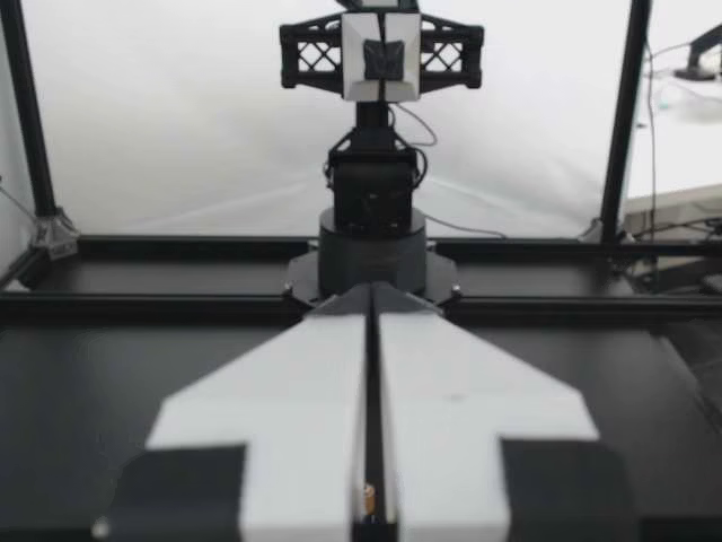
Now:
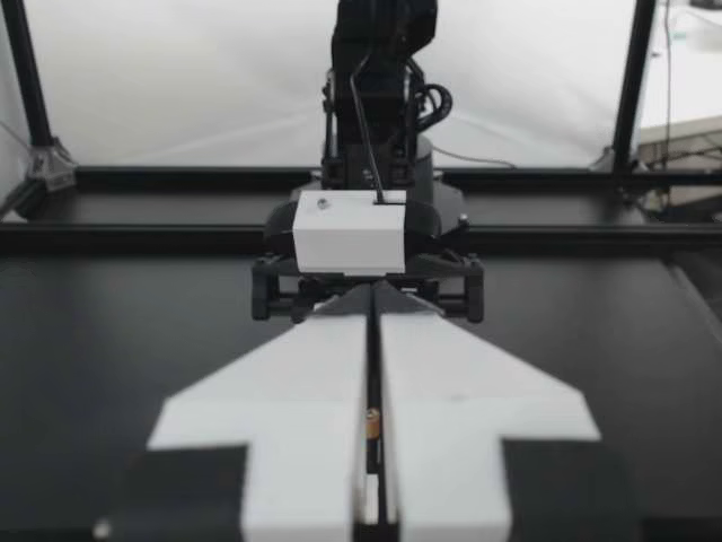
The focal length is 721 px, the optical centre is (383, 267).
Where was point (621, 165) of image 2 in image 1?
[609, 236]
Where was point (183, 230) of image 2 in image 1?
[182, 300]
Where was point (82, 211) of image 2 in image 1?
[85, 280]
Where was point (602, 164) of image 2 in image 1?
[591, 235]
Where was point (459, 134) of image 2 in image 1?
[453, 205]
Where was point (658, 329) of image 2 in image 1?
[647, 400]
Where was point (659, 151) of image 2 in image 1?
[646, 222]
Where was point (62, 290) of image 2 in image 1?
[63, 360]
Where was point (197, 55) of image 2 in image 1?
[200, 130]
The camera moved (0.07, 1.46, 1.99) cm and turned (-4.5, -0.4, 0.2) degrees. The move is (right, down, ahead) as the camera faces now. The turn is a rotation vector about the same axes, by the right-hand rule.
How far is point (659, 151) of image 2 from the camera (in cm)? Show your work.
In image 1: (646, 222)
Lens distortion: small
With the camera's turn undone = (646, 222) rotated by (4.5, 0.4, -0.2) degrees = (654, 164)
Shift in y = 164 - 151 = 13 px
Pixels from centre = 164 - 267 = -103 px
Depth = (focal length * move down - pixels from centre * move ahead) / shift = (721 * 1.46 - (-103) * 1.99) / 13 = (1052.66 - (-204.97)) / 13 = 1257.63 / 13 = 96.7 cm
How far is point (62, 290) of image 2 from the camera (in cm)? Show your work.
In image 1: (63, 360)
Lens distortion: small
With the camera's turn undone = (63, 360) rotated by (4.5, 0.4, -0.2) degrees = (71, 304)
Shift in y = 304 - 290 = 14 px
Pixels from centre = 304 - 267 = 37 px
Depth = (focal length * move down - pixels from centre * move ahead) / shift = (721 * 1.46 - 37 * 1.99) / 14 = (1052.66 - 73.63) / 14 = 979.03 / 14 = 69.9 cm
